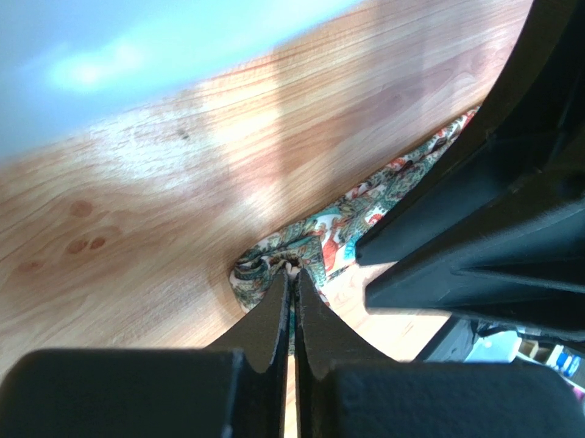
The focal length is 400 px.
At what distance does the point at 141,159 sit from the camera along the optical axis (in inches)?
4.26

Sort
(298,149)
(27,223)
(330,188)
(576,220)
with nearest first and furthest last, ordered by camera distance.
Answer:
(27,223), (576,220), (298,149), (330,188)

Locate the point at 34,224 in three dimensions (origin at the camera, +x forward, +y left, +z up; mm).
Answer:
(95, 62, -1)

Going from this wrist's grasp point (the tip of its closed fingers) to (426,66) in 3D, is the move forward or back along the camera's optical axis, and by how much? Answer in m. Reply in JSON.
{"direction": "forward", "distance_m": 0.043}

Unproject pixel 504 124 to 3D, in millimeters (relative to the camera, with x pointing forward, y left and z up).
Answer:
(134, -72, 32)

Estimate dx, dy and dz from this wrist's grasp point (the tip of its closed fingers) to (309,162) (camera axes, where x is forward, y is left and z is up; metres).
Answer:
(0.009, -0.007, 0.043)

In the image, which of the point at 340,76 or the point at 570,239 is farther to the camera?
the point at 340,76

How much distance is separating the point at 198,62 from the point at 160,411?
9.9 cm

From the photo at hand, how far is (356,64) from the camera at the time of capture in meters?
0.156

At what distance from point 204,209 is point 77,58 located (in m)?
0.056

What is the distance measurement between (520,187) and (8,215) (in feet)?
0.452

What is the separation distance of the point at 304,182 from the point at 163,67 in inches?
2.90

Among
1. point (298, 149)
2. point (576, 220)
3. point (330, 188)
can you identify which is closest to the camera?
point (576, 220)

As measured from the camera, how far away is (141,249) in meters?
0.119

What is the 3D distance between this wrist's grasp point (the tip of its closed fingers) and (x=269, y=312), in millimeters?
53

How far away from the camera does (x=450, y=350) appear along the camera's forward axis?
44.1 centimetres

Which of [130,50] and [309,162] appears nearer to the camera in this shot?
[130,50]

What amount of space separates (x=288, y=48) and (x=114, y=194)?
0.071m

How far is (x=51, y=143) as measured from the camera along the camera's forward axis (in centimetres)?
9.1

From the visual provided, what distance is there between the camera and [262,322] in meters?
0.090

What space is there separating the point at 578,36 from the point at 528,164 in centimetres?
4.3

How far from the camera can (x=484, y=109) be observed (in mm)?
144

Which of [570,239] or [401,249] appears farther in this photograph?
[401,249]

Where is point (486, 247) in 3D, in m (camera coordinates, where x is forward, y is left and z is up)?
(0.124, -0.061, -0.009)

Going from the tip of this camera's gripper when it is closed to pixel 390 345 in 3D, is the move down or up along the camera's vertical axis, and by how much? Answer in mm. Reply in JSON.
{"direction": "down", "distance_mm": 79}

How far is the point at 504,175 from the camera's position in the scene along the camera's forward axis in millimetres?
146

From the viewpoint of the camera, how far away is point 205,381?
3.2cm
